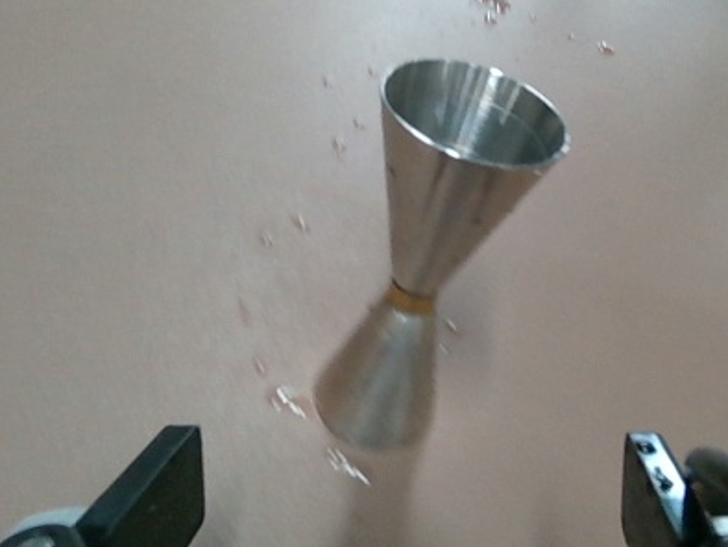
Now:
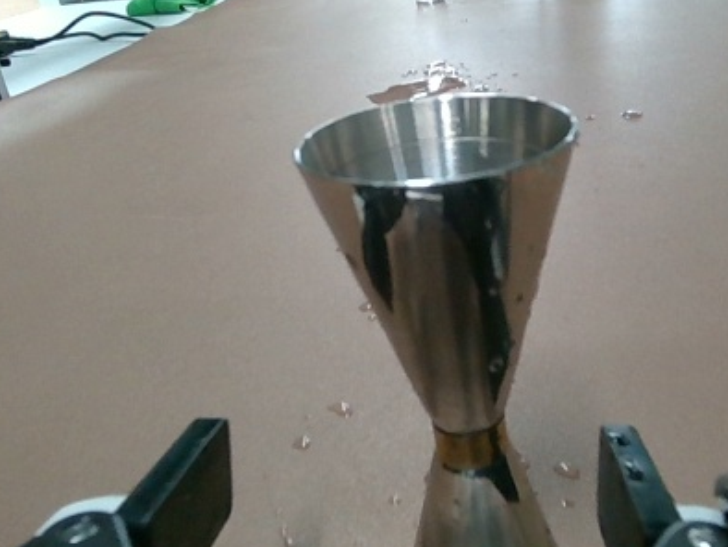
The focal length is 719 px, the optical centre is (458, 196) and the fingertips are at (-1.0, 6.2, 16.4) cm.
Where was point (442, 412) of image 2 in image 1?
[402, 274]
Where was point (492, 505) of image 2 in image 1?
[411, 343]
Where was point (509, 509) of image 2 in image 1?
[421, 349]
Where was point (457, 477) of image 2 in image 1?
[394, 317]
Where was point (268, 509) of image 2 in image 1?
[232, 277]
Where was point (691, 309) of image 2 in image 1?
[583, 243]
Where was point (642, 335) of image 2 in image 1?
[540, 249]
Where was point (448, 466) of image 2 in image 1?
[391, 307]
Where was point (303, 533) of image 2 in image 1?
[256, 304]
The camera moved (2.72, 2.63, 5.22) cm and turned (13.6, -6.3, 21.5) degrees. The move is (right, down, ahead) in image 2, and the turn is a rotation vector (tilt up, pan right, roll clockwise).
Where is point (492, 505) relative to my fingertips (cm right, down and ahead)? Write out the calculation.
Same point in image 1: (411, 343)
Lens distortion: small
Without the rotation = (411, 343) rotated by (-13.6, 6.3, -21.5) degrees = (584, 523)
Shift in x = 584 - 492 = 92 px
Pixels from centre = 584 - 458 = 126 px
Depth = (focal length · move right - pixels from centre · move ahead) / shift = (719 · 2.72 - 126 · 5.22) / 92 = (1955.68 - 657.72) / 92 = 1297.96 / 92 = 14.1 cm
Right of the camera = (x - centre x) · depth / focal length = (492 - 458) · 14.1 / 719 = 0.7 cm
Down from the camera = (y - centre y) · depth / focal length = (505 - 196) · 14.1 / 719 = 6.1 cm
From the fingertips = (right, down, depth) - fingertips = (0.7, 6.1, 14.1) - (-1.0, 6.2, 16.4) = (1.7, -0.1, -2.3) cm
Is that point where the fingertips would close? yes
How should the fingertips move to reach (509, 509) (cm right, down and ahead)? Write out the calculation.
Same point in image 1: (421, 349)
Lens distortion: small
Without the rotation = (421, 349) rotated by (-13.6, 6.3, -21.5) degrees = (597, 526)
Shift in x = 597 - 509 = 88 px
Pixels from centre = 597 - 458 = 139 px
Depth = (focal length · move right - pixels from centre · move ahead) / shift = (719 · 2.72 - 139 · 5.22) / 88 = (1955.68 - 725.58) / 88 = 1230.1 / 88 = 14.0 cm
Right of the camera = (x - centre x) · depth / focal length = (509 - 458) · 14.0 / 719 = 1.0 cm
Down from the camera = (y - centre y) · depth / focal length = (509 - 196) · 14.0 / 719 = 6.1 cm
From the fingertips = (right, down, depth) - fingertips = (1.0, 6.1, 14.0) - (-1.0, 6.2, 16.4) = (2.0, -0.1, -2.4) cm
Is that point where the fingertips would close? maybe
